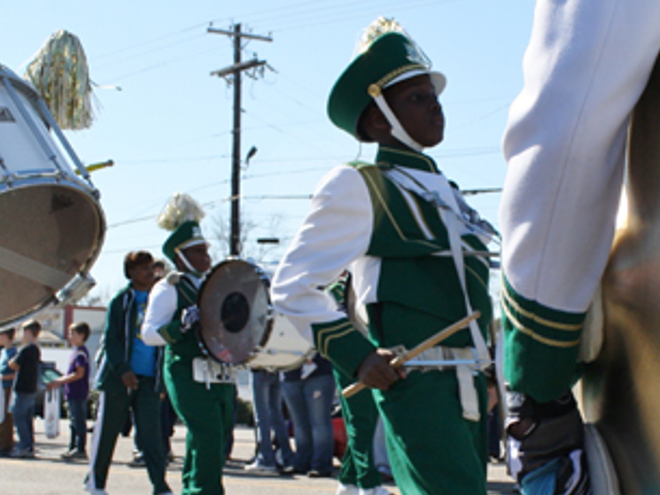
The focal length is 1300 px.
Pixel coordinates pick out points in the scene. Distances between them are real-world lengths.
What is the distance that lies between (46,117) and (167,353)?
282 inches

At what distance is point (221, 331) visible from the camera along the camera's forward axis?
33.9ft

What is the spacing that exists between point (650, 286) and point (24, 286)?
7.54ft

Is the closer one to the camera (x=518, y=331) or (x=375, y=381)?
(x=518, y=331)

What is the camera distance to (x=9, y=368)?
61.0ft

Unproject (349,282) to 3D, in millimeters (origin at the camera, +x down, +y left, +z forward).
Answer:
(123, -70, 4584)

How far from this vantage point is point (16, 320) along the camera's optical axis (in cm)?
358

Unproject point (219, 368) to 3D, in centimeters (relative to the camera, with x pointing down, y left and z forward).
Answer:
(95, 86, 1020)

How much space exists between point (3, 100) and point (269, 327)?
305 inches

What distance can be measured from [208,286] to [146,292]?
6.74ft

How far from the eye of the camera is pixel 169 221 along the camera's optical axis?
13.2 metres

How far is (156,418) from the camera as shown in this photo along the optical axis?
1173 centimetres

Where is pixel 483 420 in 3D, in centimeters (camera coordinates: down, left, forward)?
(55, -49, 409)

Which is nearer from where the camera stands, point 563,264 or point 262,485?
point 563,264

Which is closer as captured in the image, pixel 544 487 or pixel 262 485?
pixel 544 487

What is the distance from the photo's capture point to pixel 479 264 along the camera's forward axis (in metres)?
4.34

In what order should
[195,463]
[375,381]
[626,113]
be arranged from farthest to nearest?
[195,463], [375,381], [626,113]

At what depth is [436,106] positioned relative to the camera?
4.56 m

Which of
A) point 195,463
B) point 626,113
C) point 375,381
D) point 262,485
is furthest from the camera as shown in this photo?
point 262,485

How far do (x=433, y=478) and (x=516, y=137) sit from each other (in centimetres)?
210

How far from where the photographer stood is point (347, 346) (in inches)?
165

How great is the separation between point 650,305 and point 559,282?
0.15 metres

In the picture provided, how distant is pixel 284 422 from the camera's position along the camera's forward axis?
16.3m
